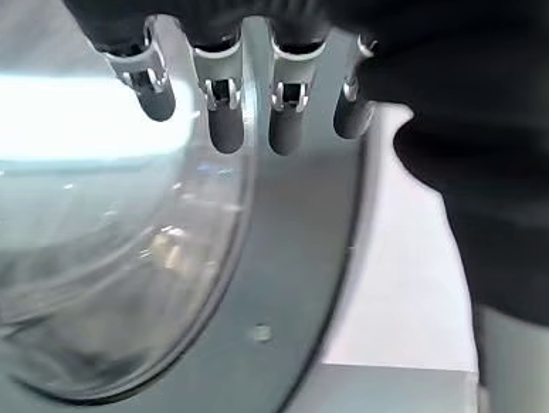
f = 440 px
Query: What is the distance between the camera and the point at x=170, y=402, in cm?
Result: It's roughly 23.4 cm from the lens.
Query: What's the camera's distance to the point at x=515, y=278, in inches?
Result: Roughly 2.4 in.
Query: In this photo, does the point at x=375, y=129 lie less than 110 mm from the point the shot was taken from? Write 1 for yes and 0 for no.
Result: 0
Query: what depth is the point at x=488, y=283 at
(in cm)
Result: The depth is 6.5 cm.
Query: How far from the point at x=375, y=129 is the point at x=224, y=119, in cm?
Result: ~6.4 cm
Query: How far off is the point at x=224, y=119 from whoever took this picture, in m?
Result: Estimated at 0.169 m.
